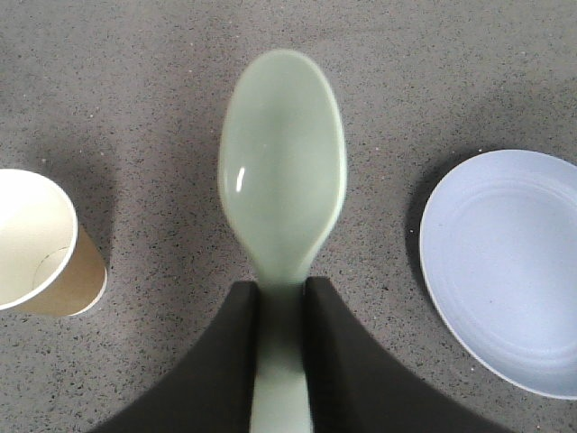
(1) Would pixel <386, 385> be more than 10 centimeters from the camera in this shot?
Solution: No
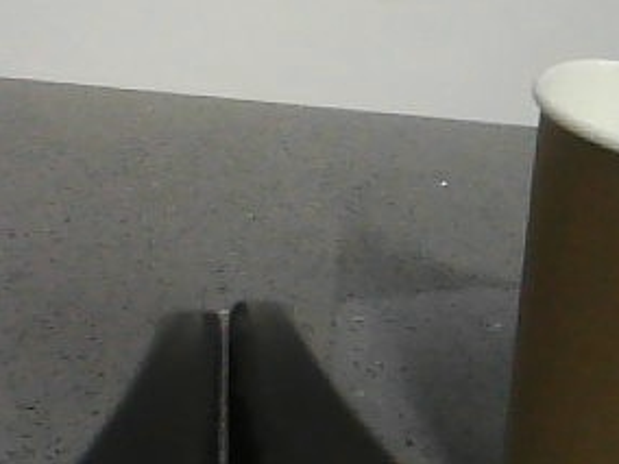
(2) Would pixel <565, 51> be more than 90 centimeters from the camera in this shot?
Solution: No
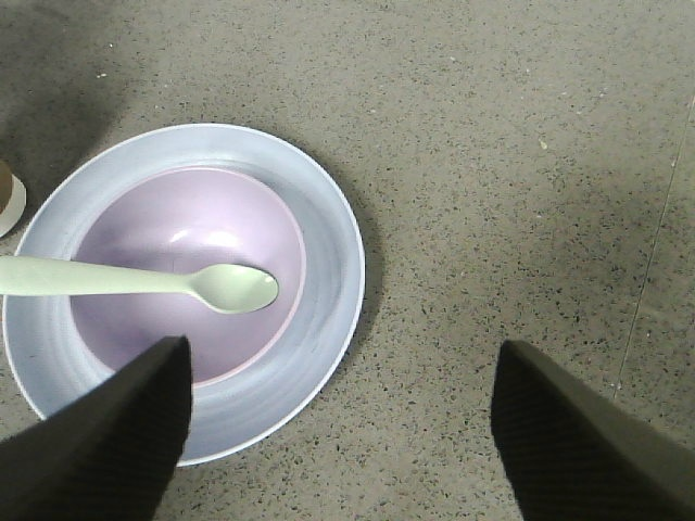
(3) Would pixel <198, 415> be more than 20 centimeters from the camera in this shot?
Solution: Yes
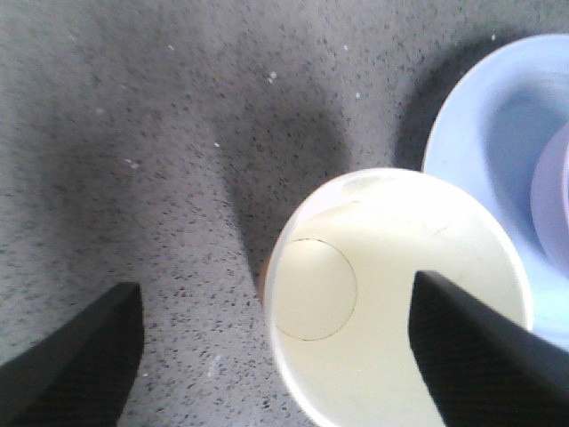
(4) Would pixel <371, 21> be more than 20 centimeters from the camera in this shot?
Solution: Yes
